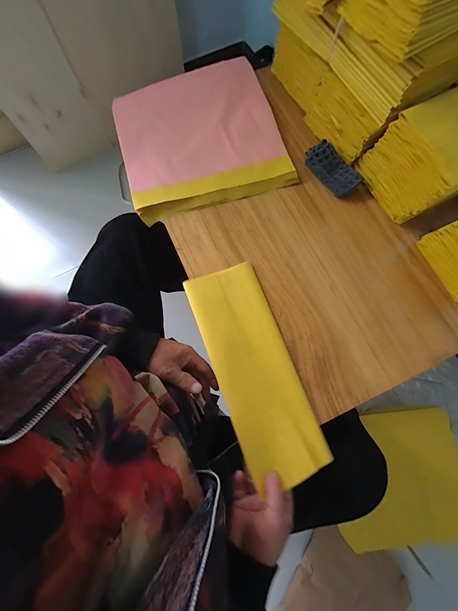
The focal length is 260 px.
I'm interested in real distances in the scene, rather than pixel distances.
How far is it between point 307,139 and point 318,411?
1.706 feet

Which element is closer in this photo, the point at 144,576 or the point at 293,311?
the point at 144,576

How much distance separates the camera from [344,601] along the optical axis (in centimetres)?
71.0

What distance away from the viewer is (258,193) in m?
0.476

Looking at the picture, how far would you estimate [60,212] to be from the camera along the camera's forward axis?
1.165m

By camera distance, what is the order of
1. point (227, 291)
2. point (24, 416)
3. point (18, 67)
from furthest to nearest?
1. point (18, 67)
2. point (227, 291)
3. point (24, 416)

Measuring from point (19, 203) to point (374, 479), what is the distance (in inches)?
58.57

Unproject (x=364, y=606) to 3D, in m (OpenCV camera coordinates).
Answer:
(0.367, 0.811, 0.693)

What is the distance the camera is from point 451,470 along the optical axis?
595 mm

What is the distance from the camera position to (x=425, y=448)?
2.049 ft

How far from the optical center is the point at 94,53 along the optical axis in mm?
838

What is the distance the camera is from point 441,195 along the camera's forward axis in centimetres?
36.6

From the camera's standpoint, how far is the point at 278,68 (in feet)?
1.720

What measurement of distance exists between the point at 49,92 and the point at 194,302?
2.936 feet

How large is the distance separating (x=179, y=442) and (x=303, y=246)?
0.355 meters

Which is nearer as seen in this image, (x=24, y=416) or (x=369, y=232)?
(x=24, y=416)

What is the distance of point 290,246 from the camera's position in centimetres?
45.0

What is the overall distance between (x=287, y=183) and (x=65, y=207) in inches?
42.91

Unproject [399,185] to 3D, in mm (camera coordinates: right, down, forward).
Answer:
(278, -195, 418)

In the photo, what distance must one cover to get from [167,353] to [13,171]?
115.2cm

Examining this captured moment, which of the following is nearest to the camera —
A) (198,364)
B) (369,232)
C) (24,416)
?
(24,416)

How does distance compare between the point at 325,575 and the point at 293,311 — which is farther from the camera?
the point at 325,575

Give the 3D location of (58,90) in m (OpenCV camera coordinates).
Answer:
(-0.523, -0.661, 0.789)
